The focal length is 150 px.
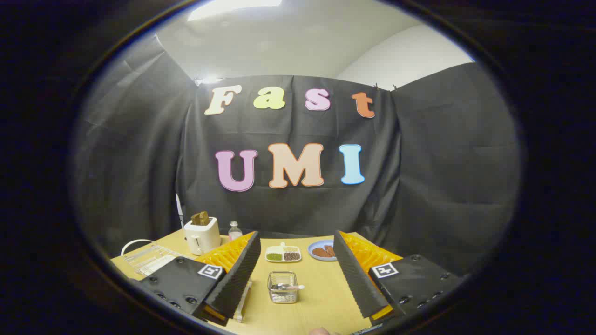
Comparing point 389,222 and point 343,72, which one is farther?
point 343,72

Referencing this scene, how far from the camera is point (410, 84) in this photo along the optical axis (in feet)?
2.569

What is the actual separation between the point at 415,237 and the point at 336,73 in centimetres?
287.5

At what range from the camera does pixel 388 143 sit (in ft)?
3.164

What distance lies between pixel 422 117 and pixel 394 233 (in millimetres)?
988

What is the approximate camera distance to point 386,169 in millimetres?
961

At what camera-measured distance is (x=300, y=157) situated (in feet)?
3.200

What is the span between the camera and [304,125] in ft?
3.326

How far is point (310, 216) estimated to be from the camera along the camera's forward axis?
934 mm

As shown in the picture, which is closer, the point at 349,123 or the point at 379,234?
the point at 379,234

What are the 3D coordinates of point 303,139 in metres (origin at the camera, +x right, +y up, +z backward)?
(0.014, 0.262, -0.997)

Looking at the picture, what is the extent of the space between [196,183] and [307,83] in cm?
124.4

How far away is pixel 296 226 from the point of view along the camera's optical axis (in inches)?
36.55

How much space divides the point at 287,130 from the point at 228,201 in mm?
684

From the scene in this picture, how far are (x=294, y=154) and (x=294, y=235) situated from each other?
0.603m

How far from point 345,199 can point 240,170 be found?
71.3 centimetres

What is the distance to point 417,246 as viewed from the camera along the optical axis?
0.653m

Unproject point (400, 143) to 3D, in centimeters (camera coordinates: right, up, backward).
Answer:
(75.3, 27.0, -96.4)

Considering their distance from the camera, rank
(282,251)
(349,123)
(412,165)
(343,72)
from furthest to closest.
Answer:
(343,72)
(349,123)
(412,165)
(282,251)

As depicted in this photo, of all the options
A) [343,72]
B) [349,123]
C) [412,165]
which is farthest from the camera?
[343,72]

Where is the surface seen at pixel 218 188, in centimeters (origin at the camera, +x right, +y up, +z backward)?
(-55.9, -11.0, -91.7)

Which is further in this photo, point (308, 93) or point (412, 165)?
point (308, 93)

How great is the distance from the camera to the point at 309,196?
37.24 inches
